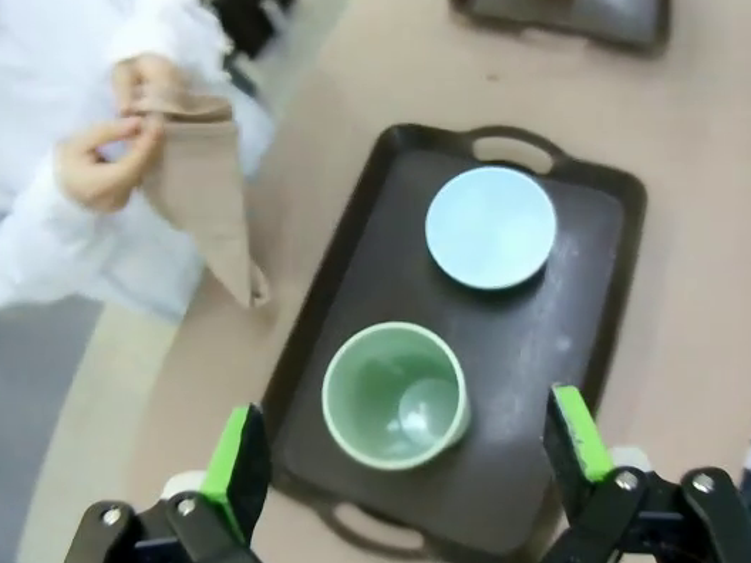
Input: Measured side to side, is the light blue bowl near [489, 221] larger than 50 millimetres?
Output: yes
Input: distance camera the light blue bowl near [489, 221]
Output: about 446 millimetres
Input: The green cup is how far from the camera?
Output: about 431 millimetres
